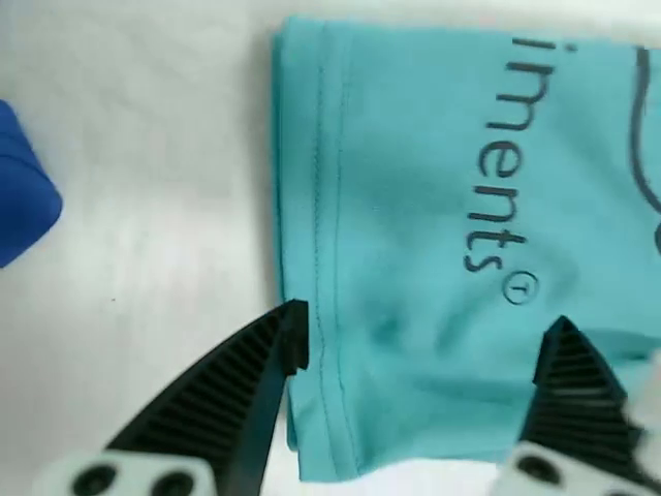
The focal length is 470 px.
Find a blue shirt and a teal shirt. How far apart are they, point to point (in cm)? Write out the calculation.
Blue shirt: pixel (21, 206), depth ~ 12.7 cm
Teal shirt: pixel (413, 206), depth ~ 14.9 cm
Difference across the image ~ 11.0 cm
Depth difference = 14.9 - 12.7 = 2.2 cm
Distance = sqrt(difference across the image**2 + depth difference**2) = sqrt(11.0**2 + 2.2**2) = 11.2 cm
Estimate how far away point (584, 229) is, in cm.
15.1
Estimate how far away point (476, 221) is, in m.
0.15
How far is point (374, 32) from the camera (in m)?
0.13
